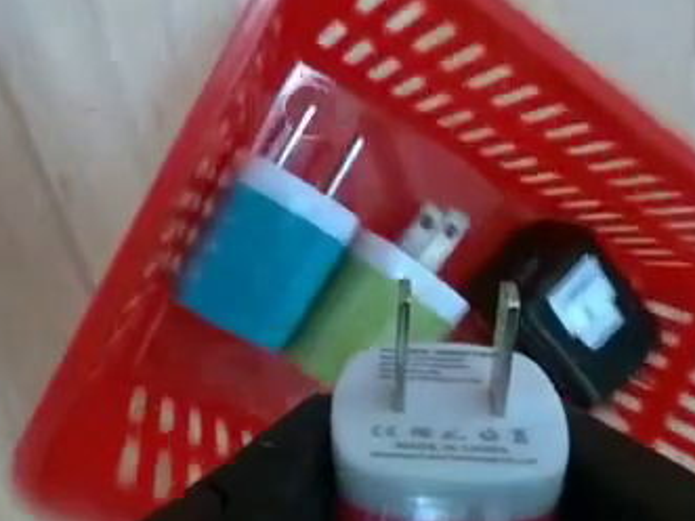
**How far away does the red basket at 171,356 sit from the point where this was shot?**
16.5 cm

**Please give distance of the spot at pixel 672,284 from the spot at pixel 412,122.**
8.7 cm

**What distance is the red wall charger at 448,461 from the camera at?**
7.7 cm

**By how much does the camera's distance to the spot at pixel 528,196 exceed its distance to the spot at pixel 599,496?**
10.7 cm

